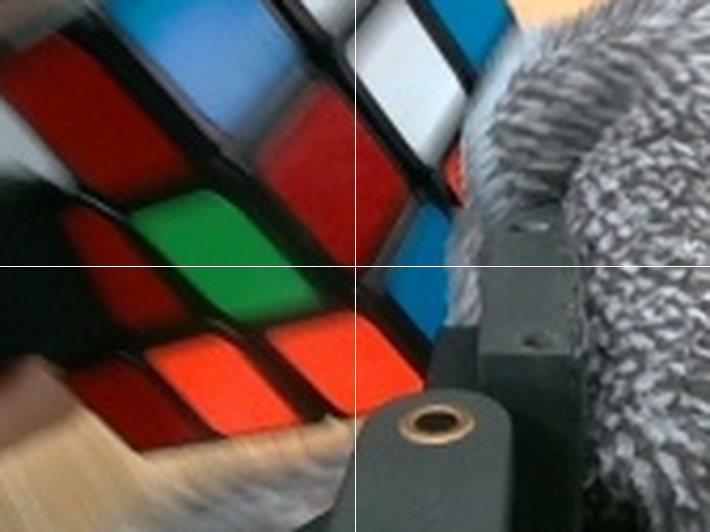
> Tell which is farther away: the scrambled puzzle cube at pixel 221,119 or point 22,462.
Point 22,462 is farther.
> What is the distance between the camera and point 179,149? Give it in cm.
Maybe 12.4 centimetres.
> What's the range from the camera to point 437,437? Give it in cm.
The depth is 6.9 centimetres.
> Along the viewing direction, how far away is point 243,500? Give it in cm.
About 28.4 centimetres from the camera.
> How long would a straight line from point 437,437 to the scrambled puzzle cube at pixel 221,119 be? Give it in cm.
~6.6 centimetres
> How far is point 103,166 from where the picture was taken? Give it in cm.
12.8 centimetres or so.
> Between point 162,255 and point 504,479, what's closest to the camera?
Point 504,479 sits closer.
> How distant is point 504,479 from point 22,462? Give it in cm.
About 30.4 centimetres.
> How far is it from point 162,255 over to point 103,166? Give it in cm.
Roughly 1.5 centimetres.
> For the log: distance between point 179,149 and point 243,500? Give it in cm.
I'd say 18.0 centimetres.
